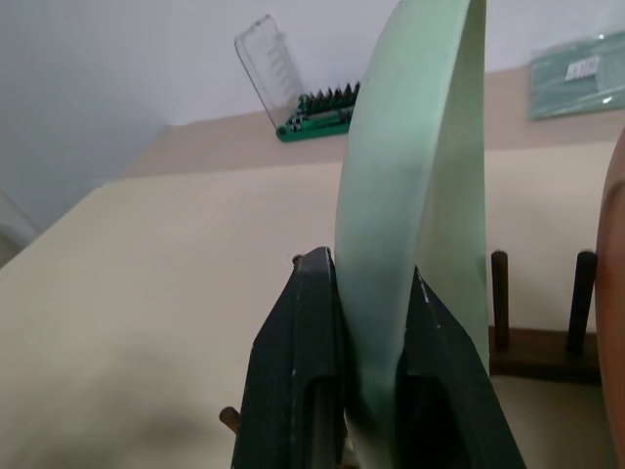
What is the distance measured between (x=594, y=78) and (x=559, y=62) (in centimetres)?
6.3

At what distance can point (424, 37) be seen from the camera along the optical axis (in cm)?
6.3

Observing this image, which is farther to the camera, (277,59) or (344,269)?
(277,59)

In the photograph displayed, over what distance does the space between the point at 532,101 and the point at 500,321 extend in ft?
1.065

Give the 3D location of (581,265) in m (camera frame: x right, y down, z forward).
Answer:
(0.125, 0.014, 0.173)

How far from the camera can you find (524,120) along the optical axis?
410 millimetres

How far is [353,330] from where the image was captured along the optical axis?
0.065 metres

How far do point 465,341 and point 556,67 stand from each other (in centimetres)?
50.6

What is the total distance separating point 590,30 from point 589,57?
62 mm

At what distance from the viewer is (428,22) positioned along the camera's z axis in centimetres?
6.3

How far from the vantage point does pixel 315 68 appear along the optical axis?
62.6cm

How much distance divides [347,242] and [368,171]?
0.50 inches

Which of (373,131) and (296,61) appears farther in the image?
(296,61)

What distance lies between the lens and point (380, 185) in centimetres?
6.2

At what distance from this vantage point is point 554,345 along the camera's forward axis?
216mm

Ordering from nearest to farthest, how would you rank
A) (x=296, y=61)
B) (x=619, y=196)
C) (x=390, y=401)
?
(x=390, y=401) → (x=619, y=196) → (x=296, y=61)

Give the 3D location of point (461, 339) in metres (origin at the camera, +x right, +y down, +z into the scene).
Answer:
(0.025, 0.017, 0.061)

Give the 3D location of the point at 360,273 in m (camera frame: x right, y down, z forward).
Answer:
(0.009, 0.007, 0.064)

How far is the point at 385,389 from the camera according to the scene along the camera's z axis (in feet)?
0.202

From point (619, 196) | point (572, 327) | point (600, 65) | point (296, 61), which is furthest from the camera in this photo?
point (296, 61)

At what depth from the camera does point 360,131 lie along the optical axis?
6.7 cm

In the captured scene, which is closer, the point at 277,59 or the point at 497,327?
the point at 497,327

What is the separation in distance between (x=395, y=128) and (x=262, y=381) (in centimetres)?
4.4
